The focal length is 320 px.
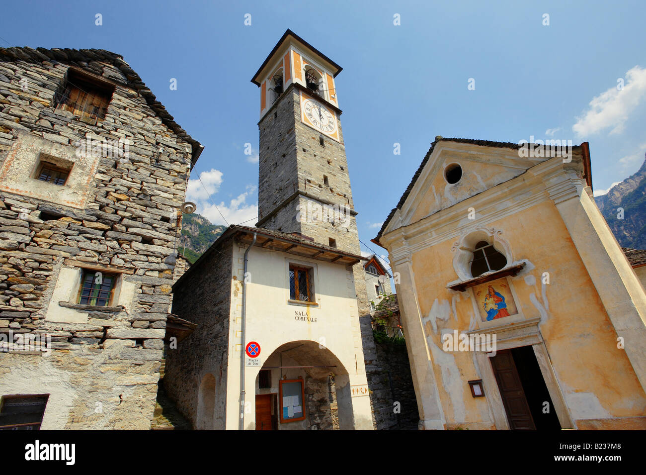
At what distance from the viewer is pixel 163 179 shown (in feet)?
25.2

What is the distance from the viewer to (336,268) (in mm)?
11781

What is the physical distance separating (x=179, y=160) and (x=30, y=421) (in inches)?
232

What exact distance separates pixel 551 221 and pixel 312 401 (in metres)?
9.48

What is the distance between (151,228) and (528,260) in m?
9.20

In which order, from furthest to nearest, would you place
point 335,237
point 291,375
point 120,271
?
point 335,237
point 291,375
point 120,271

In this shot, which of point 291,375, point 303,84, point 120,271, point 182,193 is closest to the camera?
point 120,271

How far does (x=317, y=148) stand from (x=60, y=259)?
15.0 metres

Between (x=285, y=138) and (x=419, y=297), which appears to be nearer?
(x=419, y=297)

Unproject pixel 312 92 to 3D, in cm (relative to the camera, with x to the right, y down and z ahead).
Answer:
(-67, -955, 2091)

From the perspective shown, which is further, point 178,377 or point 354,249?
point 354,249

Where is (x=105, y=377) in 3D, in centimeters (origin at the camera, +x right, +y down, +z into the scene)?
(-376, 243, 548)

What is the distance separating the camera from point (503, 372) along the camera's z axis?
809 cm

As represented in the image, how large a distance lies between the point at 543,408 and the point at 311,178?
13487 mm

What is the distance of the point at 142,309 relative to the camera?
6.24 metres

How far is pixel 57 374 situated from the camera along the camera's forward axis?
5.18m

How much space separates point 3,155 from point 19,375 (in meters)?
4.11

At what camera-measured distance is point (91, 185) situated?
6711 mm

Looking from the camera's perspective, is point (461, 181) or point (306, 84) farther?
point (306, 84)

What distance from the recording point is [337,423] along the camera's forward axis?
11680 mm

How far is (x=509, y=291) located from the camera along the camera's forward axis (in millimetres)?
8258

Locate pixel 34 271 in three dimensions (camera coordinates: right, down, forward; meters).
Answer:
(-5.07, 0.60, 5.57)

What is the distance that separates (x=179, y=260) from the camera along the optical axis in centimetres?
1789
